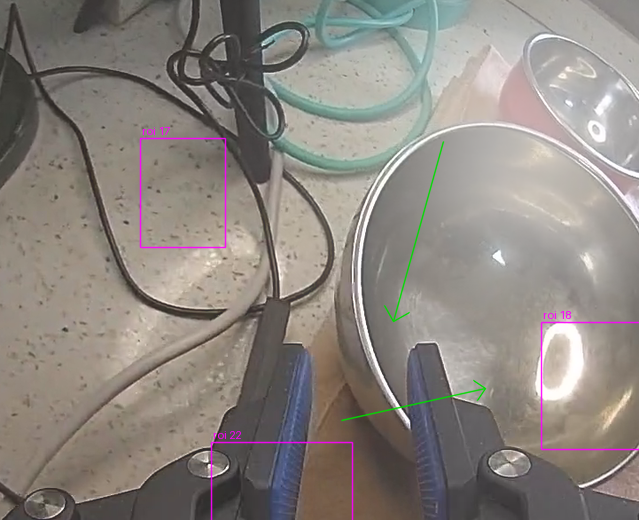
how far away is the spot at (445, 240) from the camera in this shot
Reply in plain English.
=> Depth: 21.4 cm.
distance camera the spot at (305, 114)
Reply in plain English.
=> It's 32.5 cm away.
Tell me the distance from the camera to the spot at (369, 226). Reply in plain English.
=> The depth is 18.2 cm.
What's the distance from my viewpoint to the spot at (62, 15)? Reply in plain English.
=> Somewhere near 30.4 cm.
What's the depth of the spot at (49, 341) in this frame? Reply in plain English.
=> Around 22.6 cm.
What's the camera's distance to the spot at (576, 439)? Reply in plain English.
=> 18.8 cm.
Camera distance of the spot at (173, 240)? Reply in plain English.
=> I'd say 26.6 cm.
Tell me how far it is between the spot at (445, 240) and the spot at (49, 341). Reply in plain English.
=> Just about 18.0 cm.
